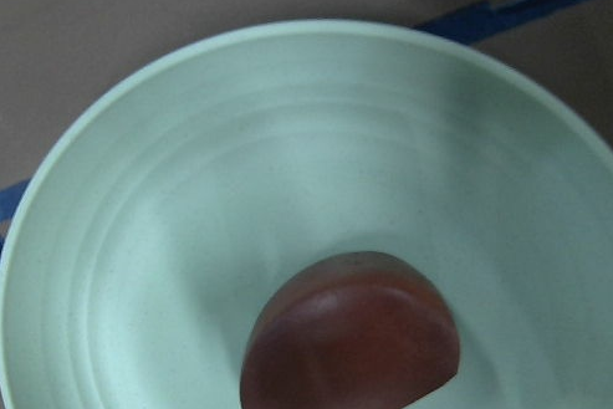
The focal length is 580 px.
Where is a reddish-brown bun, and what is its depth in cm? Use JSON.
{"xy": [351, 346], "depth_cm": 14.8}
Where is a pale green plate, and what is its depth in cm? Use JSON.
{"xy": [148, 223], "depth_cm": 18.3}
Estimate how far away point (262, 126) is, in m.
0.17
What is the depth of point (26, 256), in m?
0.17
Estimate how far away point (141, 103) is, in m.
0.16
